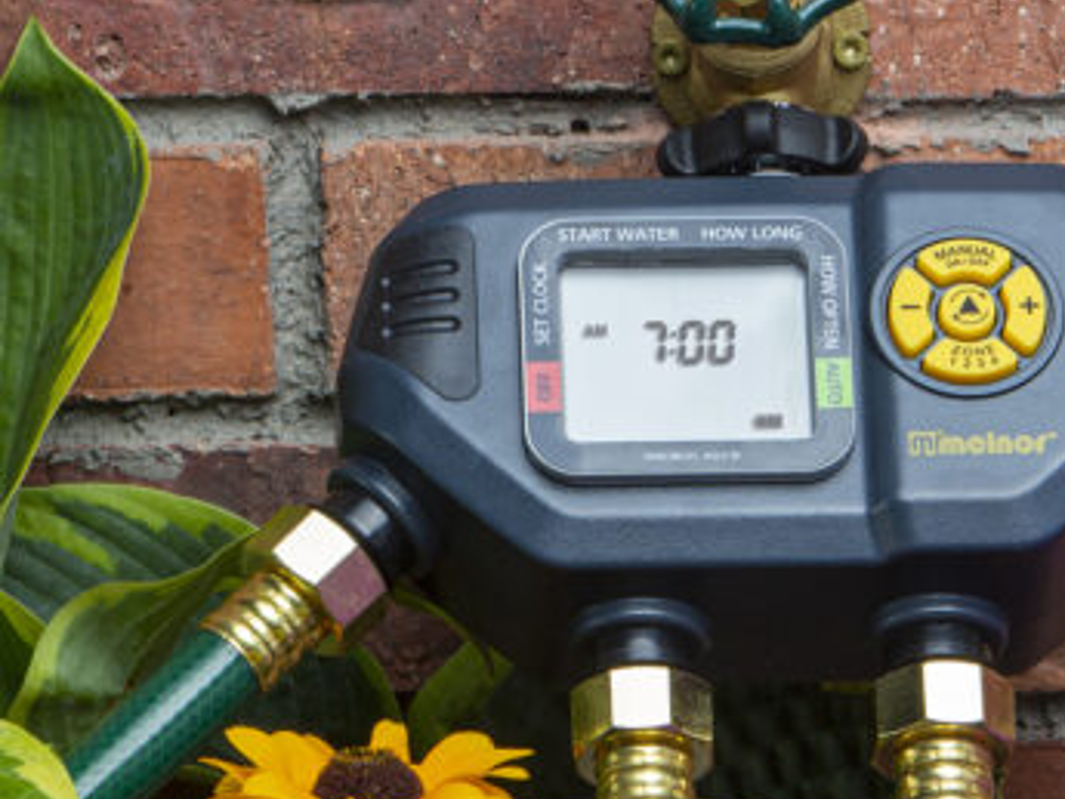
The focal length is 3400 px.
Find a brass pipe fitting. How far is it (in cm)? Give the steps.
Location: (297, 593)
Opposite edges: (242, 655), (350, 535)
Size in the image = sqrt((350 - 242)^2 + (655 - 535)^2) = 161 px
True size: about 3.3 cm
Distance = focal length * true size / size in the image = 3400 * 3.3 / 161 = 69.7 cm
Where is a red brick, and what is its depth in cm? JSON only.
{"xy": [631, 158], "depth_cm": 84.3}
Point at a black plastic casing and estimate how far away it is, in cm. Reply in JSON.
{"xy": [835, 522], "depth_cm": 70.1}
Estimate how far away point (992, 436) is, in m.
0.70
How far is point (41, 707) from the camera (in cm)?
73.4
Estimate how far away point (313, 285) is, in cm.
84.2
